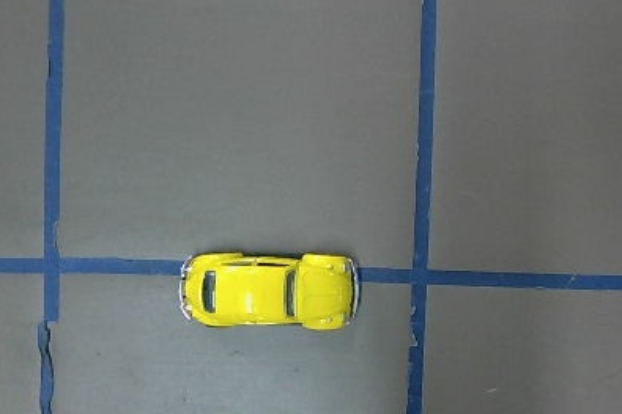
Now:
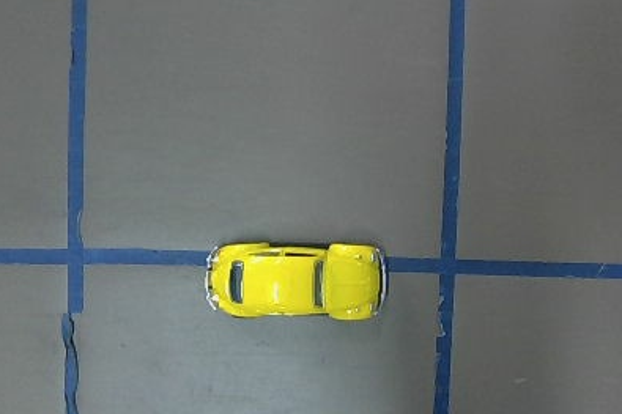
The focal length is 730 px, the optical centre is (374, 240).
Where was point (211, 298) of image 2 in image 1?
[185, 307]
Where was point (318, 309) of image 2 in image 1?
[291, 318]
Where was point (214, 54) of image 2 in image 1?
[190, 67]
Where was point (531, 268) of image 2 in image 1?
[502, 279]
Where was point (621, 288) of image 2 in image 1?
[591, 299]
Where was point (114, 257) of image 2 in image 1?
[89, 267]
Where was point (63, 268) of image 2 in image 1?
[39, 277]
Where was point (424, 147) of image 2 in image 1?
[397, 159]
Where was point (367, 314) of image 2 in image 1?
[339, 323]
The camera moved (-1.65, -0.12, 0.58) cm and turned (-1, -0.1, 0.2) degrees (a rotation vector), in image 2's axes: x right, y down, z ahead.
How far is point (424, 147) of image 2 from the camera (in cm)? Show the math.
Same point in image 1: (397, 159)
Lens distortion: small
Corrected for the turn = (397, 159) rotated by (1, 0.1, -0.2) degrees = (398, 146)
Disparity in x = 398 − 424 = -26 px
Pixels from centre = 398 − 374 = 24 px
Depth = (focal length × move right − pixels from centre × move ahead) / disparity = (730 × (-1.65) − 24 × 0.58) / (-26) = (-1204.5 − 13.92) / (-26) = -1218.42 / (-26) = 46.9 cm
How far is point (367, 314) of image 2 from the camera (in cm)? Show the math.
Same point in image 1: (339, 323)
Lens distortion: small
Corrected for the turn = (339, 323) rotated by (1, 0.1, -0.2) degrees = (341, 310)
Disparity in x = 341 − 367 = -26 px
Pixels from centre = 341 − 374 = -33 px
Depth = (focal length × move right − pixels from centre × move ahead) / disparity = (730 × (-1.65) − (-33) × 0.58) / (-26) = (-1204.5 − (-19.14)) / (-26) = -1185.36 / (-26) = 45.6 cm
